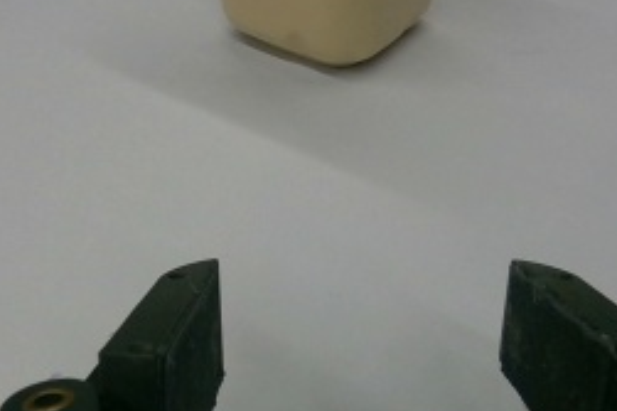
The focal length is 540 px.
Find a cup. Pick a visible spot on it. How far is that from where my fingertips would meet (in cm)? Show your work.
Where the fingertips would meet: at (360, 296), depth ≈ 11.2 cm
Cup: at (328, 11), depth ≈ 21.3 cm
Ahead = object depth - fingertip depth = 21.3 - 11.2 = 10.1 cm
Right of the fingertips ≈ -0.5 cm
Down from the fingertips ≈ -10.8 cm
Total distance = √(ahead² + right² + down²) = √(10.1² + (-0.5)² + (-10.8)²) = 14.8 cm
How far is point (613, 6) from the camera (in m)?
0.286
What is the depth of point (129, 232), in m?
0.174
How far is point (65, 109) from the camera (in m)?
0.219
